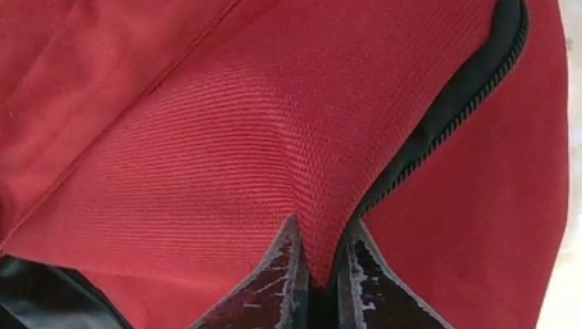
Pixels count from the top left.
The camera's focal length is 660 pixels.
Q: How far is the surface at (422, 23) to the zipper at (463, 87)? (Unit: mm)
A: 19 mm
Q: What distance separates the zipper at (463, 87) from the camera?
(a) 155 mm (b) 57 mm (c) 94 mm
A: a
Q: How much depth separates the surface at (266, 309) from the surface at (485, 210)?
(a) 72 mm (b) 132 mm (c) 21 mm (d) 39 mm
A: b
